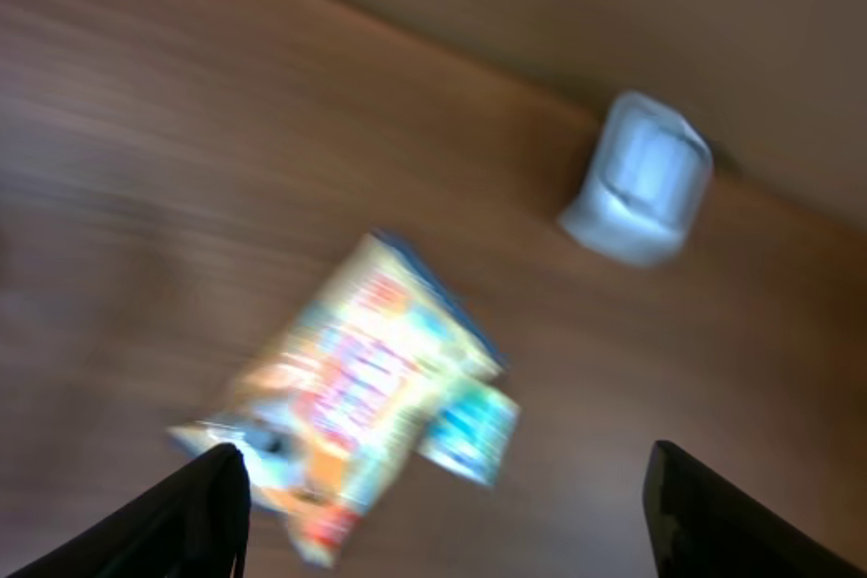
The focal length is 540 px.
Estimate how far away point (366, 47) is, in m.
0.503
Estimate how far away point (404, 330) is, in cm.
43.2
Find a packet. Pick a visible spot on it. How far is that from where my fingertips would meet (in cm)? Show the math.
Where the fingertips would meet: pixel (442, 471), depth ≈ 9.5 cm
Packet: pixel (470, 429), depth ≈ 44.3 cm
Forward = object depth - fingertip depth = 44.3 - 9.5 = 34.8 cm
Right of the fingertips ≈ 2.0 cm
Down from the fingertips ≈ 8.8 cm
Distance = √(forward² + right² + down²) = √(34.8² + 2.0² + 8.8²) = 36.0 cm
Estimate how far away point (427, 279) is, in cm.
47.7
